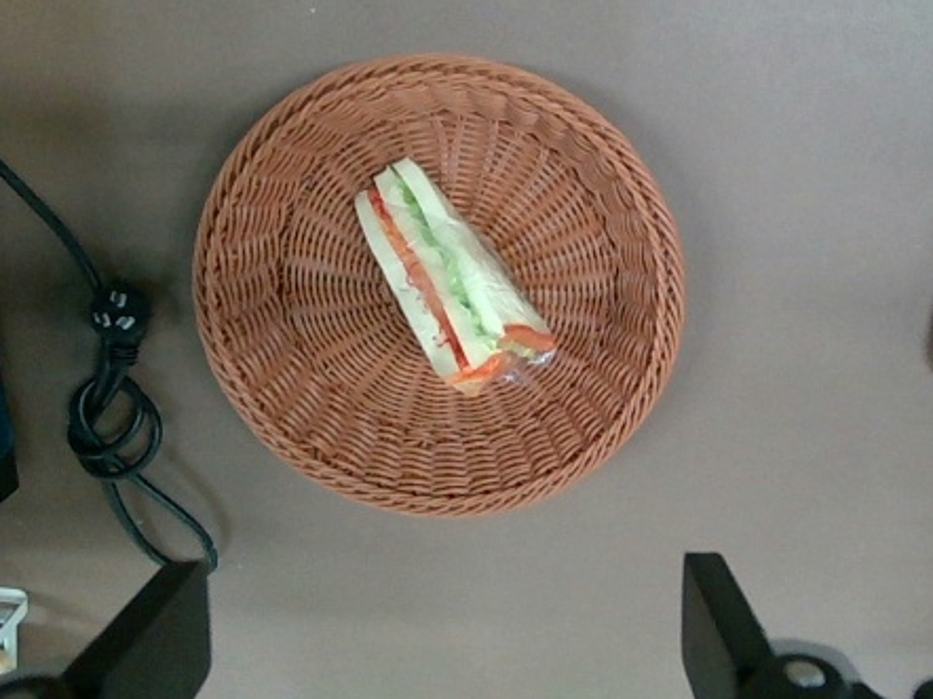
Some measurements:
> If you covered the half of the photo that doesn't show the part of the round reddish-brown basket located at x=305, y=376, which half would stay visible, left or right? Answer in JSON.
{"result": "left"}
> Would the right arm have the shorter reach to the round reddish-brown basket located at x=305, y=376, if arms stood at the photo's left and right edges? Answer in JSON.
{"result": "no"}
